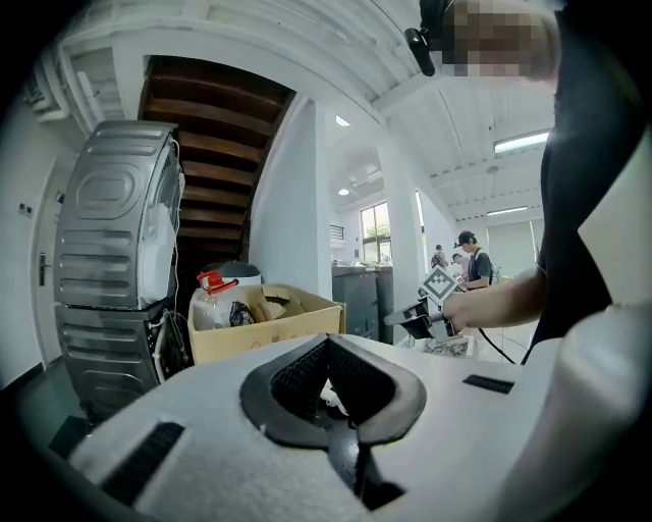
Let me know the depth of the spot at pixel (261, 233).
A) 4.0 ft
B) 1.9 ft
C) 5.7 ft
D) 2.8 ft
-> C
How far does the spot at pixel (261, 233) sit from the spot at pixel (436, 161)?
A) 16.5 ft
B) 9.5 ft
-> B
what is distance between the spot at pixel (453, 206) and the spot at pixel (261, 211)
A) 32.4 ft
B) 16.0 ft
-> B
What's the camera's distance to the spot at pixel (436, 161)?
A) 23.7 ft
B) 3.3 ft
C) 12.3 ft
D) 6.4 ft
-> D
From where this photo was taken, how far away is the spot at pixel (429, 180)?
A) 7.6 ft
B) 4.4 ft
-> A
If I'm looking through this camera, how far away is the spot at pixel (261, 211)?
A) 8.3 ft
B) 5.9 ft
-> B
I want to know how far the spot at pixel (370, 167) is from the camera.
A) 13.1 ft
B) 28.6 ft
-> A
